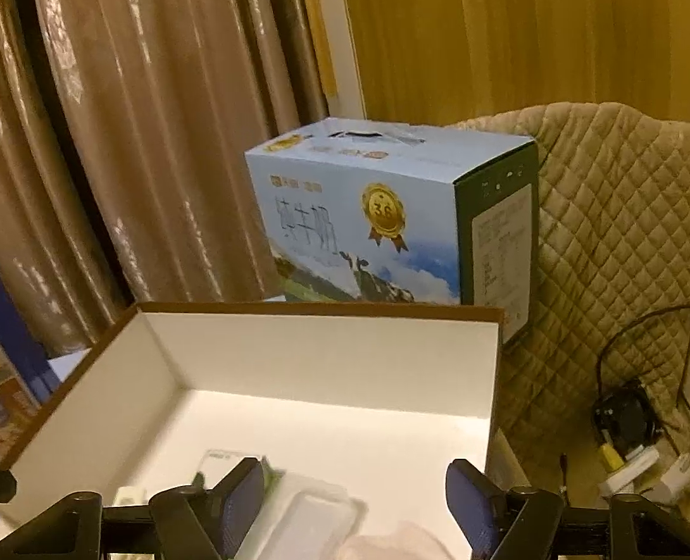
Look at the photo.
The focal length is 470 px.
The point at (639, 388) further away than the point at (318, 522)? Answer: Yes.
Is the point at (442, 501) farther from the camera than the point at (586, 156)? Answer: No.
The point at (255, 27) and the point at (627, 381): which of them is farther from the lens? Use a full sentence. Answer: Ranking the point at (255, 27) and the point at (627, 381) by depth, the farther comes out as the point at (255, 27).
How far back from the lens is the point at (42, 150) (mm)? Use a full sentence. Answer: The camera sees the point at (42, 150) at a depth of 1200 millimetres.
